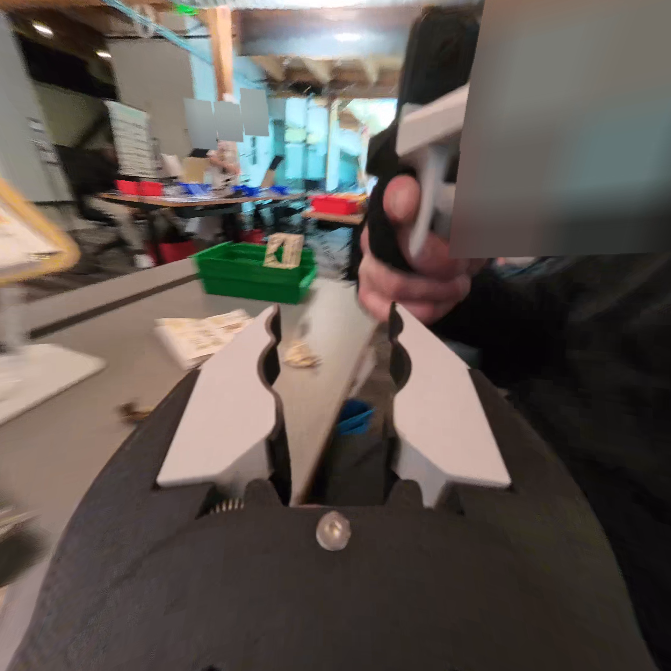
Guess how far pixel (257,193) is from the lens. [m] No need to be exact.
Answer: 3.5
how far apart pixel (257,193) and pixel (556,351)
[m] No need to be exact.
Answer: 3.8
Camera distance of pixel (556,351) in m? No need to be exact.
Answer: 0.3
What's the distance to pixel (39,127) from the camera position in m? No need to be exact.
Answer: 2.2
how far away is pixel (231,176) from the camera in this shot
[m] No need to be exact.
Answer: 3.7
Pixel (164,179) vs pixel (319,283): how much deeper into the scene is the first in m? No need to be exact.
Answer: 1.8
